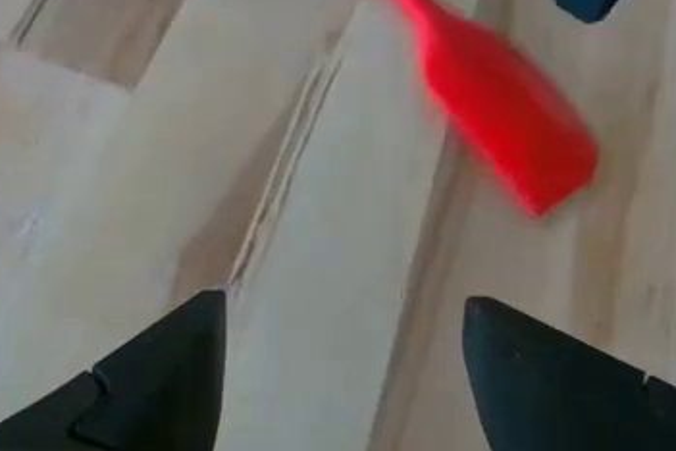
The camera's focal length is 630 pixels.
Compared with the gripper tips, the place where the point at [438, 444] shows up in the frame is lower.
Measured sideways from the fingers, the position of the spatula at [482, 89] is 2.0 inches to the right.
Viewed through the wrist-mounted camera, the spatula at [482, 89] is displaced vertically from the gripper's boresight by 1.1 inches up.
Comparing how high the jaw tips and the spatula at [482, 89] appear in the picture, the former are lower.
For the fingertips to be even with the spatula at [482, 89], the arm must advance 3.7 inches.
